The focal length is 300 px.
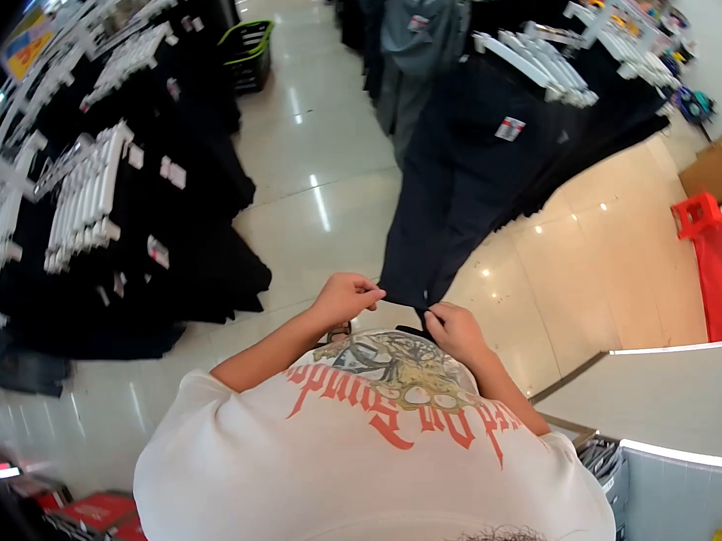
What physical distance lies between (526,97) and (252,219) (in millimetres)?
1506

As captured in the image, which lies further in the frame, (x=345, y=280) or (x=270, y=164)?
(x=270, y=164)

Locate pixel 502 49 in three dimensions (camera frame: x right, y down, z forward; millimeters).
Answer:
(323, -544, 520)

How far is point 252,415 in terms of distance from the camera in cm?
20.7

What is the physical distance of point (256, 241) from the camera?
1.590 m

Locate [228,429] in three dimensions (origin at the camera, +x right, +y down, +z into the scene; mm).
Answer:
(-106, 120, 191)

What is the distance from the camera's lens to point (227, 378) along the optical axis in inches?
15.43

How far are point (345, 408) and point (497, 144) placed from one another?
761 mm

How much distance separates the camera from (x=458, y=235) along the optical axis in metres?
0.773

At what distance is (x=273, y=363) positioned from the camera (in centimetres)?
42.9

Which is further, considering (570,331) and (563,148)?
(570,331)

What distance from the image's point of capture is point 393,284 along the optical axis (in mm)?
636

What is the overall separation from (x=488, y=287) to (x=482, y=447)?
1488 millimetres

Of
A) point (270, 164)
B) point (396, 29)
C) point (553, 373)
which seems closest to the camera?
point (396, 29)

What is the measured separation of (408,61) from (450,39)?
23.8 centimetres

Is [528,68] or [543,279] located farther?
[543,279]

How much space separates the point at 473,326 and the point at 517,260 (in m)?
1.353

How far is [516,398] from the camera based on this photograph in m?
0.415

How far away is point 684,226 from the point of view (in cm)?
172.0

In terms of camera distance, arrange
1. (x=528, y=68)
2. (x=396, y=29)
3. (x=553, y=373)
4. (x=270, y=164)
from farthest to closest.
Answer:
(x=270, y=164) → (x=553, y=373) → (x=396, y=29) → (x=528, y=68)

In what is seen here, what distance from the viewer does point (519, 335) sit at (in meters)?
1.457

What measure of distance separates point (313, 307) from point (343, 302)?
5.1 centimetres

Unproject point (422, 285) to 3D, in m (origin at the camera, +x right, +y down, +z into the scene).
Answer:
(0.129, 0.032, 0.617)
